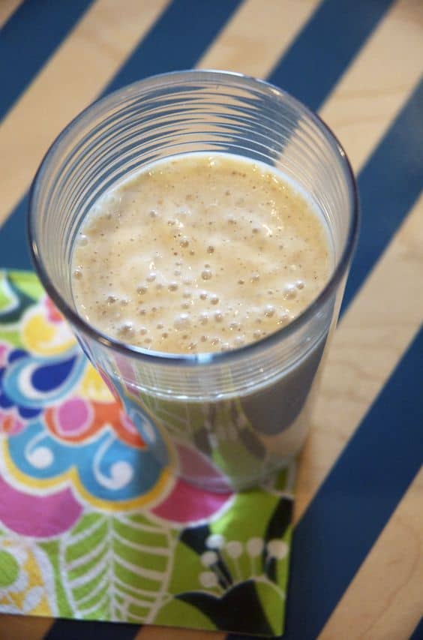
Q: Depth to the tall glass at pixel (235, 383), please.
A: about 320 millimetres
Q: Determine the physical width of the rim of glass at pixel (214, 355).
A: about 84 millimetres
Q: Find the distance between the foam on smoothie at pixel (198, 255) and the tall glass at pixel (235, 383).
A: about 49 millimetres
